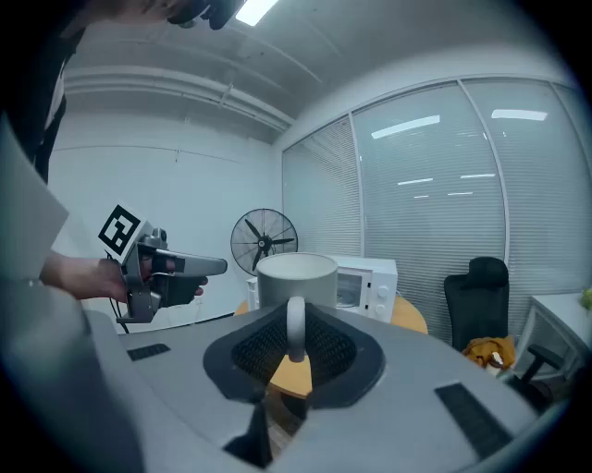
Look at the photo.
I wonder if the spot at pixel x=212, y=309 is further away from the camera than the cup at x=296, y=276. True or false? true
Let me know the depth of the spot at pixel x=269, y=124. 6 ft
How much farther from the viewer is the spot at pixel x=242, y=250 than the spot at pixel x=277, y=266? 5 ft
what is distance of the spot at pixel x=346, y=220 to the camera 4 ft
depth of the spot at pixel x=350, y=289 3 ft
how far apart the spot at pixel x=350, y=289 and the spot at pixel x=242, y=250 4 ft
